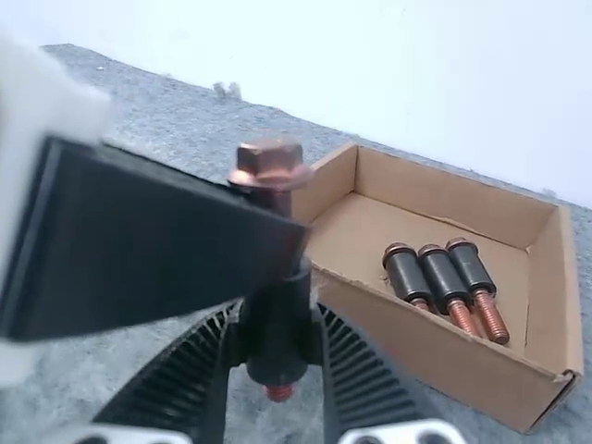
### From where this photo was taken, how far away is pixel [36, 20]? A rough figure will do. Tell me briefly.
The depth is 80 centimeters.

### When you look at this photo, can you tell me which of the two, the copper bolt near [269, 167] or the cardboard box near [436, 347], is positioned farther away from the camera that took it? Tell me briefly.
The cardboard box, I'd say.

### Which lies at the greater depth: the black sleeve near [278, 318] or pixel [382, 142]? Tell me briefly.
That's pixel [382, 142].

### What depth does the camera see pixel [384, 400] at? A rough figure will do. Tell me briefly.
About 8 centimeters from the camera.

### Which is nearest the camera out of pixel [271, 44] and pixel [509, 246]? Tell me briefly.
Pixel [509, 246], by the look of it.

### Work out which of pixel [420, 302] and pixel [218, 164] is closer to the camera. Tell me briefly.
Pixel [420, 302] is closer to the camera.

### Estimate, in the real 3D scene, the distance from the copper bolt near [269, 167] to the cardboard box near [436, 347]. A rough figure will do. Tell me briefly.
17 centimeters

